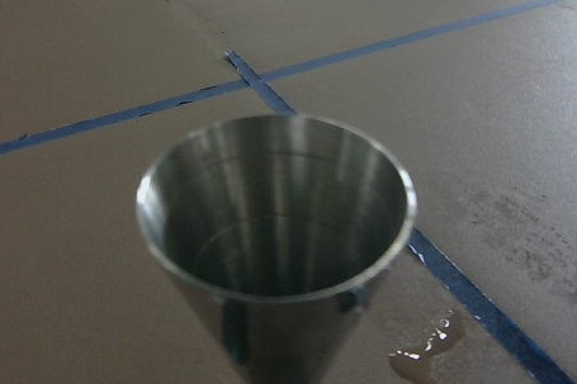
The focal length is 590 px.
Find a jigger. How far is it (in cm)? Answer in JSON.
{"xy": [274, 217], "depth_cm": 15.6}
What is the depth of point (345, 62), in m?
0.380
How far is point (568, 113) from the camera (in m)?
0.329
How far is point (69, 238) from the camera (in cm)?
25.3
